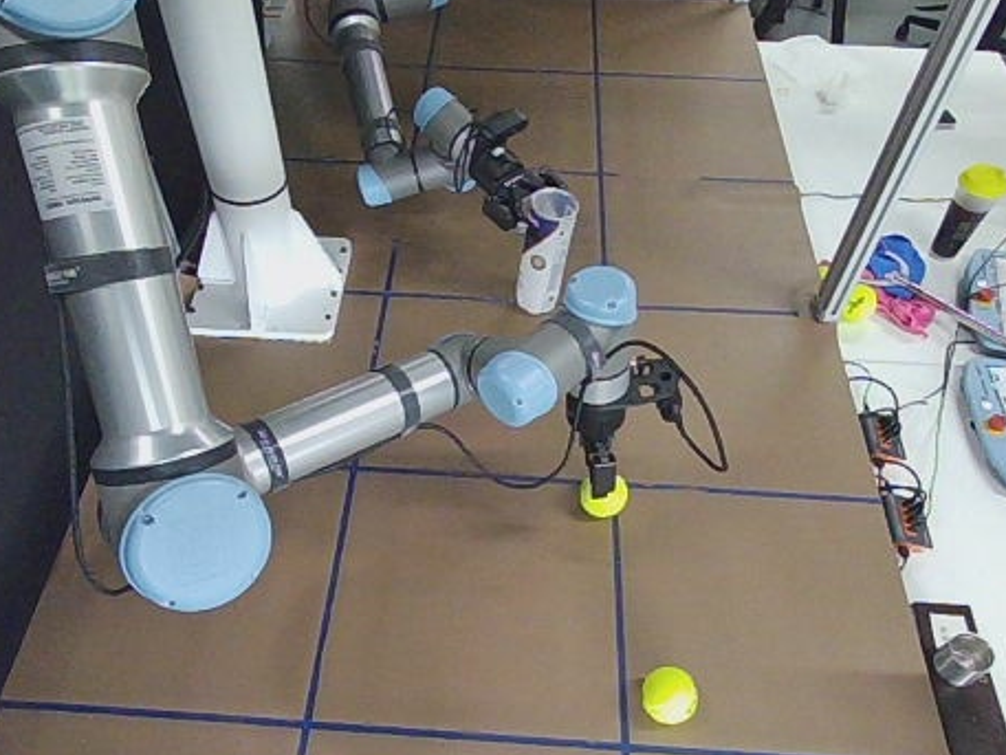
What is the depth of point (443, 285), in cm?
150.5
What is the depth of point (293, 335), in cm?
140.8
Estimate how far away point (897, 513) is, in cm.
129.0
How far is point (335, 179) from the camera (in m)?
1.689
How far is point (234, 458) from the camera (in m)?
0.665
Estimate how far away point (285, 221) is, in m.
1.320
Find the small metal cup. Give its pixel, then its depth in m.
(960, 659), 1.083 m
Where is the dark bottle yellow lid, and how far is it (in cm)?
(978, 185), 156.2 cm
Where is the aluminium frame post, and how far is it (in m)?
(969, 20), 1.016 m
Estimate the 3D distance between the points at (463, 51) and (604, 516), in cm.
138.5
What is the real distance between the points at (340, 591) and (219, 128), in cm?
68.4
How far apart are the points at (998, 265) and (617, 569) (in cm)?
116.5
